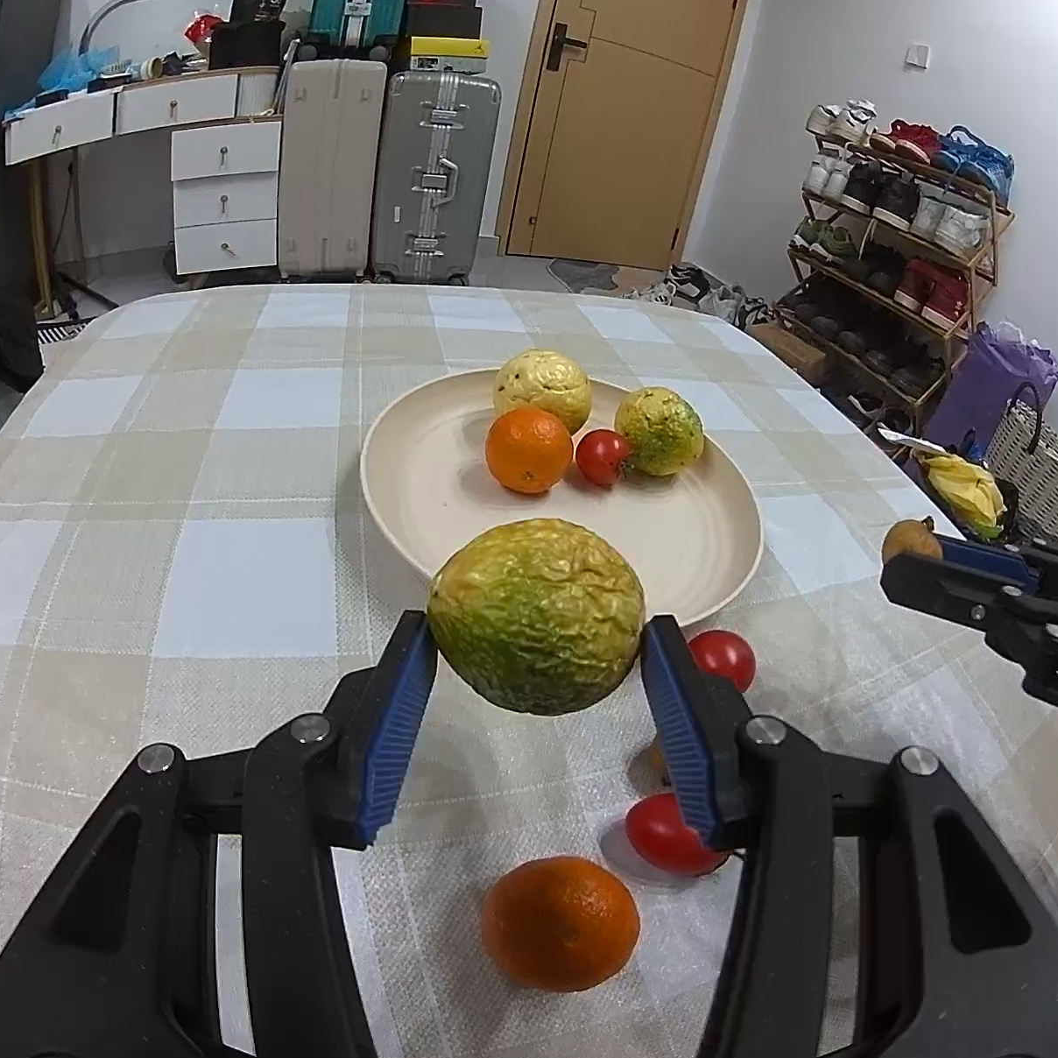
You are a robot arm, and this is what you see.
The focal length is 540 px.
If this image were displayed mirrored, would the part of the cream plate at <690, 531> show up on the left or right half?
left
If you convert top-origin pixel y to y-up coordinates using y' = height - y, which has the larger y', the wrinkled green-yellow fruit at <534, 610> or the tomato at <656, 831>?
the wrinkled green-yellow fruit
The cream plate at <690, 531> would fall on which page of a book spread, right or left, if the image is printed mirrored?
left
